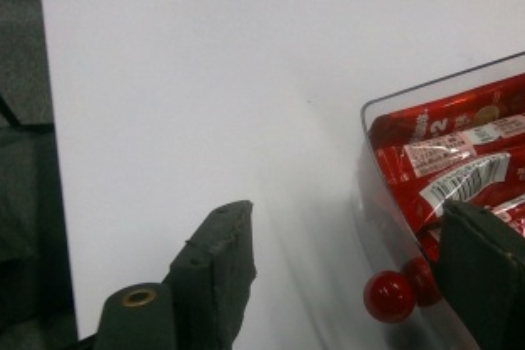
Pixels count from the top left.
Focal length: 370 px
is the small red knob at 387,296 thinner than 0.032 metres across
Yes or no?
yes
